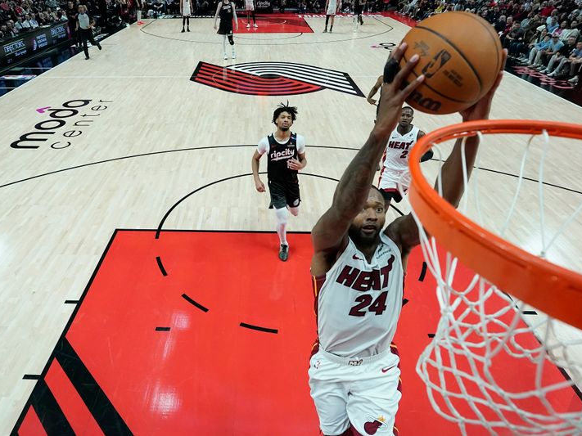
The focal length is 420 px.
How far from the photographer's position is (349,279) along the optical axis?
204 centimetres

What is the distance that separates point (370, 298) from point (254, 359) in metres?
1.76

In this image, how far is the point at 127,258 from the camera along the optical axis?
182 inches

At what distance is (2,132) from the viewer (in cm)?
780

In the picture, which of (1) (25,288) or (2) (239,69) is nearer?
(1) (25,288)

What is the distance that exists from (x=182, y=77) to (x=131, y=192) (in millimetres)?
6454

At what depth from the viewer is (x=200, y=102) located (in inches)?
375

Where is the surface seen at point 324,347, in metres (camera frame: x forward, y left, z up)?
(2.20, -0.18, -0.68)

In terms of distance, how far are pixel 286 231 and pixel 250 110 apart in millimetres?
4851

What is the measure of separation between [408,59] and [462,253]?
781mm

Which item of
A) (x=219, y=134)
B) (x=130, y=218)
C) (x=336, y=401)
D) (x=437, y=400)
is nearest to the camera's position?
(x=336, y=401)

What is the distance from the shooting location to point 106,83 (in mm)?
10727

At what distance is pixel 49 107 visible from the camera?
9038 millimetres

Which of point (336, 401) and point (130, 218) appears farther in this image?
point (130, 218)

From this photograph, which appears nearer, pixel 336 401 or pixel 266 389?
pixel 336 401

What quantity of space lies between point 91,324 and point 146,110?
6319mm

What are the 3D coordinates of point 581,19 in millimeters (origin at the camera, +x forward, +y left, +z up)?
(12906, -9026, 6178)

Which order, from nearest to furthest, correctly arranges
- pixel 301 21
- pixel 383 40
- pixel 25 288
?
pixel 25 288, pixel 383 40, pixel 301 21

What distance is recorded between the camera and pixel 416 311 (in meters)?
3.98

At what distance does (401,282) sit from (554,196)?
5.23 metres

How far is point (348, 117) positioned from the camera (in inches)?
350

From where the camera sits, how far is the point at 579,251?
4.91 metres

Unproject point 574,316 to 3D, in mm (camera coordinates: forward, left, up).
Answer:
(1007, -686, -240)
